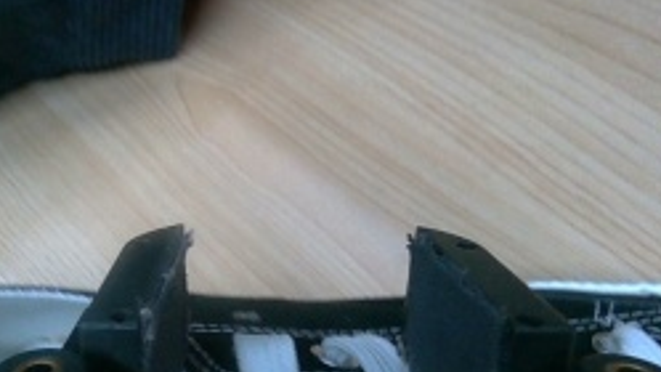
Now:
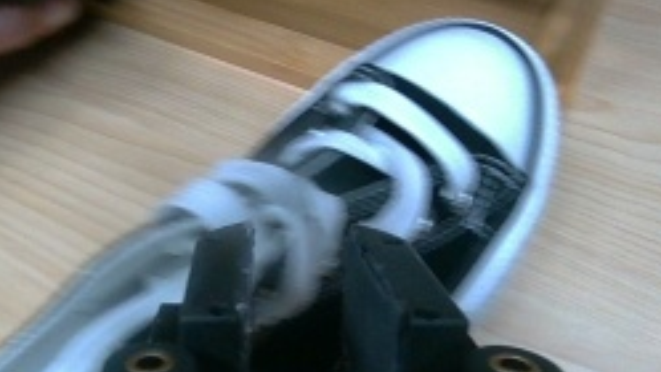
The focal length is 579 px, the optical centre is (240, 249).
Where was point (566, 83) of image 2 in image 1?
out of view
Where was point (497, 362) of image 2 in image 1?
on the gripper
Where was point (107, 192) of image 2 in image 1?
[471, 25]
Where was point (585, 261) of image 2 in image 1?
out of view
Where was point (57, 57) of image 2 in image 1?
out of view
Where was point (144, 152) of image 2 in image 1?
out of view
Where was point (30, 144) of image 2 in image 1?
out of view
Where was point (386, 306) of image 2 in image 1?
on the gripper
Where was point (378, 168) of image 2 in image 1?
out of view
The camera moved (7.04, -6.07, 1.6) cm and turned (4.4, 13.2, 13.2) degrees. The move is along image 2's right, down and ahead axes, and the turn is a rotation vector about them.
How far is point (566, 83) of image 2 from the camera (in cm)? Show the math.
Same point in image 1: out of view, so can't triangulate
Depth ~ 22.5 cm
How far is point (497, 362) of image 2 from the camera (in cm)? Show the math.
Same point in image 1: it moves with the camera, so can't triangulate
Depth ~ 7.2 cm
